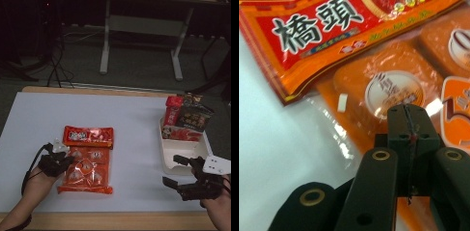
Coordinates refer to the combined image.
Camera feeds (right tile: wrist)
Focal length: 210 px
Input: From where this photo was taken, how far away is the spot at pixel x=418, y=36?
Output: Approx. 5.6 inches.
Input: How much farther than the spot at pixel x=456, y=104 is the spot at pixel x=275, y=128 from the camera?
Output: Approx. 1.7 inches.
Input: distance from the spot at pixel x=456, y=104 to the spot at pixel x=282, y=133?
Output: Approx. 4.2 inches.
